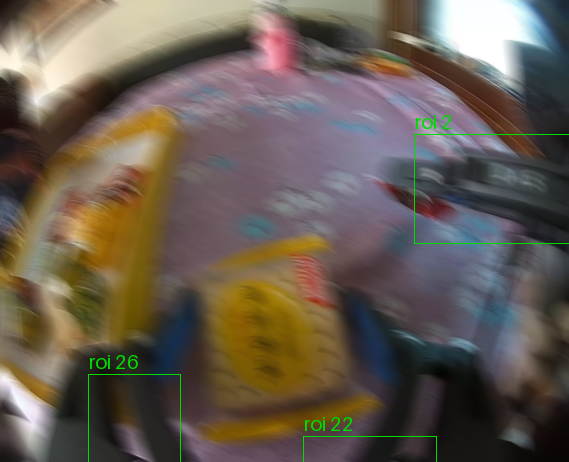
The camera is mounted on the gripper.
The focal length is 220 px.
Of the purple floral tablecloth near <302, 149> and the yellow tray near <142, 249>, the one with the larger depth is the purple floral tablecloth.
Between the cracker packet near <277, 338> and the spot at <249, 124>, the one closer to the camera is the cracker packet near <277, 338>.
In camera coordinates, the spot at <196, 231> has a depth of 158 mm.
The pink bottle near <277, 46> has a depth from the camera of 334 mm.
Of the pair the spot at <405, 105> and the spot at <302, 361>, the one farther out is the spot at <405, 105>.
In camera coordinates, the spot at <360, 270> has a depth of 129 mm.
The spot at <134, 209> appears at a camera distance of 122 mm.
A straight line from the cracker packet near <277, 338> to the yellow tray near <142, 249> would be 100 mm long.
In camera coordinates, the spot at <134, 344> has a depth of 64 mm.
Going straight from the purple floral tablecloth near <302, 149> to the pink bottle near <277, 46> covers 332 mm.
